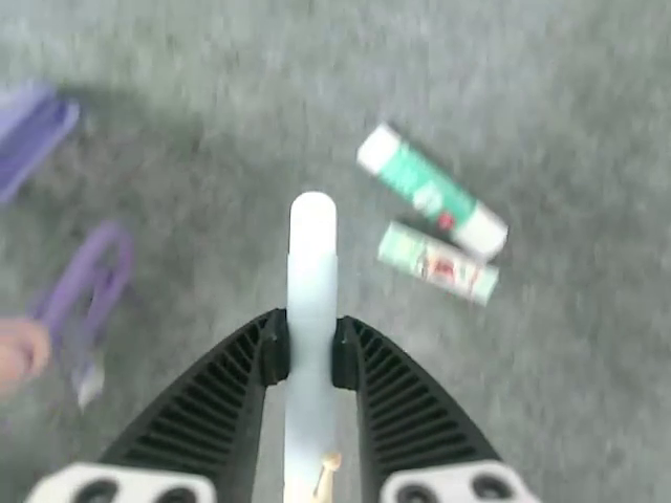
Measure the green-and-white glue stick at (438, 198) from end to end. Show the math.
Physical size ≈ 8.3 cm
Edge pixels: (366, 139), (500, 249)
Size in pixels = sqrt((500 - 366)^2 + (249 - 139)^2) = 173 px
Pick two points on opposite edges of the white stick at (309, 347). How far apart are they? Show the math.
Physical size ≈ 1.0 cm
Edge pixels: (290, 347), (330, 347)
Size in pixels = 330 - 290 = 40 px
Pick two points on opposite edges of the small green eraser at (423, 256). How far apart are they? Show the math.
Physical size ≈ 5.9 cm
Edge pixels: (383, 239), (493, 287)
Size in pixels = sqrt((493 - 383)^2 + (287 - 239)^2) = 120 px
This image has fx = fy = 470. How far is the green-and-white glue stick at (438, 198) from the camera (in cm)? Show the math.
Distance from the camera = focal length * physical size / size in pixels = 470 * 8.3 / 173 = 22.5 cm
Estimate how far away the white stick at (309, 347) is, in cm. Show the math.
Distance from the camera = focal length * physical size / size in pixels = 470 * 1.0 / 40 = 11.8 cm
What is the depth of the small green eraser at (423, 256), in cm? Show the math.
Distance from the camera = focal length * physical size / size in pixels = 470 * 5.9 / 120 = 23.1 cm
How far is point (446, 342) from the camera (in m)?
0.247
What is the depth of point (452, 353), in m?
0.248
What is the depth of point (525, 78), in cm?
23.7
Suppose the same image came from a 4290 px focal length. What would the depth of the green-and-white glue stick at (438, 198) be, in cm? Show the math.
Distance from the camera = focal length * physical size / size in pixels = 4290 * 8.3 / 173 = 205.8 cm
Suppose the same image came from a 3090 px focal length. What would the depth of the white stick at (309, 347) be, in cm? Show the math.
Distance from the camera = focal length * physical size / size in pixels = 3090 * 1.0 / 40 = 77.2 cm
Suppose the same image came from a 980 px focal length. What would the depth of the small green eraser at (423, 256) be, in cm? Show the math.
Distance from the camera = focal length * physical size / size in pixels = 980 * 5.9 / 120 = 48.2 cm
